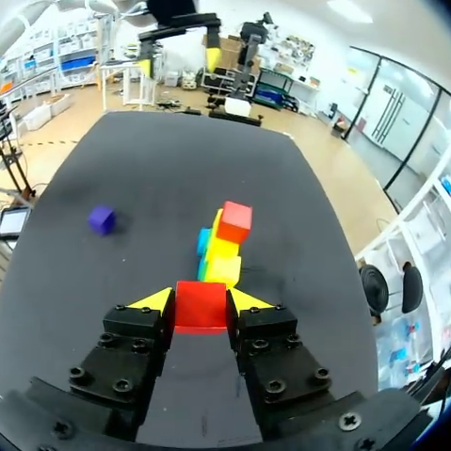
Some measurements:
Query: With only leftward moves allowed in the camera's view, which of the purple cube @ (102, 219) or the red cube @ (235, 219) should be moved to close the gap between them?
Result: The red cube.
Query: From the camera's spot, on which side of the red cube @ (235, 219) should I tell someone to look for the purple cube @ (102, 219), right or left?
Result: Left.
